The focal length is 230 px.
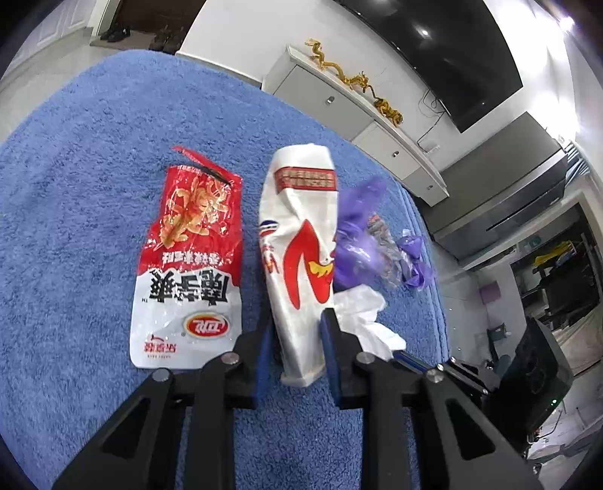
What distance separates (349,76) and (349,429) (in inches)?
64.42

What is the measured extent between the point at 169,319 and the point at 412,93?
6.015 ft

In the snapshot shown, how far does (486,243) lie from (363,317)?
2860mm

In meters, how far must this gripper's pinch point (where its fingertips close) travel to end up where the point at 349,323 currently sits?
0.038

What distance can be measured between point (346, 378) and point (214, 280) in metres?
0.090

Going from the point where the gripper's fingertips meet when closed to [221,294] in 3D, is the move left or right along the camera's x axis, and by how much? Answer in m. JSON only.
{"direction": "left", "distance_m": 0.044}

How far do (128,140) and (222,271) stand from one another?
5.25 inches

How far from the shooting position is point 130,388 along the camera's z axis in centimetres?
7.8

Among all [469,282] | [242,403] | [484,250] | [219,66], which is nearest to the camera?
[242,403]

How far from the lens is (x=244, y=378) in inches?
2.76

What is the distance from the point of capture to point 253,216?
0.173 m

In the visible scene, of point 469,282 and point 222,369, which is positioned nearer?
point 222,369

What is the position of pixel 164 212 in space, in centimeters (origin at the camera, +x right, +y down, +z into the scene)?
(-8.2, -2.5, 12.4)

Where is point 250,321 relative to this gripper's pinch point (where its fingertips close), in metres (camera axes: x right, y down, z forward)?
(-0.029, 0.007, 0.006)

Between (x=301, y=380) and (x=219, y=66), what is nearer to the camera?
(x=301, y=380)

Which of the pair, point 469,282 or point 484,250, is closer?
point 484,250

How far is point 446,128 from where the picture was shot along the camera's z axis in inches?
57.12

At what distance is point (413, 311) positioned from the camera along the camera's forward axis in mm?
254

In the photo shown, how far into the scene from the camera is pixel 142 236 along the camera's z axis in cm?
11.5

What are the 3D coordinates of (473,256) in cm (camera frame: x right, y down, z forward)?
(217.0, 3.8, 227.8)

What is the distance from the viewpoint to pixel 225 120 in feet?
0.666

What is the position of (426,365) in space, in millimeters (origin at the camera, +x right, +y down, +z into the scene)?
(110, 95, 160)

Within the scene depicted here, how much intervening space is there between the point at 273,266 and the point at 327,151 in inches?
3.04

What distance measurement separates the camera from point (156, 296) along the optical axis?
107 mm

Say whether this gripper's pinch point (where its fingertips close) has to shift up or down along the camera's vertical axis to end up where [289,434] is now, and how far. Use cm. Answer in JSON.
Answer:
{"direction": "down", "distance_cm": 7.8}

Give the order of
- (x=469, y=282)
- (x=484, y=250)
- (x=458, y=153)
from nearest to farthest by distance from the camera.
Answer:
(x=458, y=153)
(x=484, y=250)
(x=469, y=282)

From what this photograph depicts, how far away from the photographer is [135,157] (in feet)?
0.421
